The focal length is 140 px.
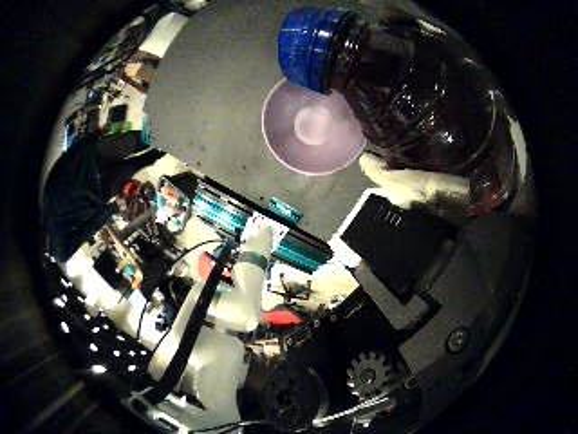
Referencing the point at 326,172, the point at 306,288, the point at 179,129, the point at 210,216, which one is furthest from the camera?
the point at 306,288

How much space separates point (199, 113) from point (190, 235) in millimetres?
2019

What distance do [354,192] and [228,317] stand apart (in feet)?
1.359

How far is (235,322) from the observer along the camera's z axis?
252 mm

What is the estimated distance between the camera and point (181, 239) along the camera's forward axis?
6.061ft

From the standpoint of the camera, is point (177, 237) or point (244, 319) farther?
point (177, 237)

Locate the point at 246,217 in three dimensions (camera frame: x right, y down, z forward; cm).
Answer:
(-15.3, 1.4, 51.2)

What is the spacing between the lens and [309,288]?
2323 mm

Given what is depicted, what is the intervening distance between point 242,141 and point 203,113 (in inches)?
5.39

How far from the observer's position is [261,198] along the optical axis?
0.363 meters

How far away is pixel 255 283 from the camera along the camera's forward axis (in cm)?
33.2

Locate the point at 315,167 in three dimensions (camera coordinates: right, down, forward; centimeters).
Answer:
(5.1, -8.6, 24.4)

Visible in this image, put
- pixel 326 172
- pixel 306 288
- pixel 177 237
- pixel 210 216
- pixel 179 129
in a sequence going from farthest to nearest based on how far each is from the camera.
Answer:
pixel 306 288 → pixel 177 237 → pixel 210 216 → pixel 179 129 → pixel 326 172

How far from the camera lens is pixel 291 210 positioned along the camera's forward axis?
1.212ft

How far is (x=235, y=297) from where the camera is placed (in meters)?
0.282

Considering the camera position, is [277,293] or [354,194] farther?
[277,293]

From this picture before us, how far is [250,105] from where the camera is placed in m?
0.249

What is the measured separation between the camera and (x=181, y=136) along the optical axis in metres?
0.291

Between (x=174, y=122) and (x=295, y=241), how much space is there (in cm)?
57.6

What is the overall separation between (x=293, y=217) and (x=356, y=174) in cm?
19.6

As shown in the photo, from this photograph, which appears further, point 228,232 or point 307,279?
point 307,279

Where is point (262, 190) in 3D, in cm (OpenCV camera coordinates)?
(-6.2, -5.9, 34.6)

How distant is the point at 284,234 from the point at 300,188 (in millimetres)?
241
